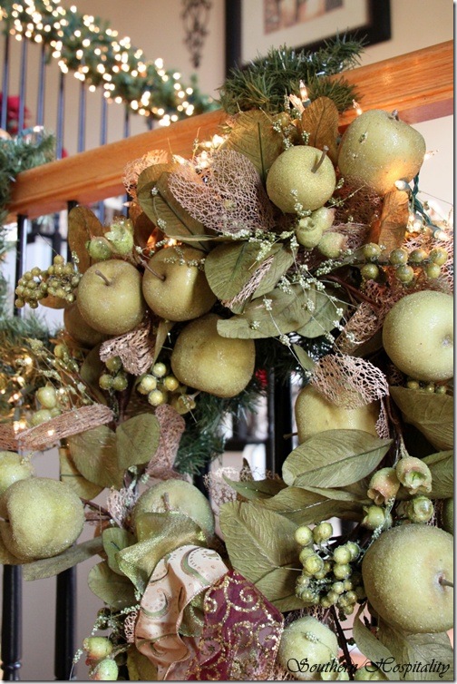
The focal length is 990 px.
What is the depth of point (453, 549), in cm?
73.1
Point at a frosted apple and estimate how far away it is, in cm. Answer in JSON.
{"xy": [412, 578], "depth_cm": 71.8}
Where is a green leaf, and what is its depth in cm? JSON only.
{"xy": [334, 458], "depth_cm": 79.5}
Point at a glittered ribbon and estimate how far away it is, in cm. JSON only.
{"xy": [171, 606], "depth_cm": 80.7}
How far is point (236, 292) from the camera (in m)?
0.821
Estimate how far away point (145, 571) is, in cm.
83.6
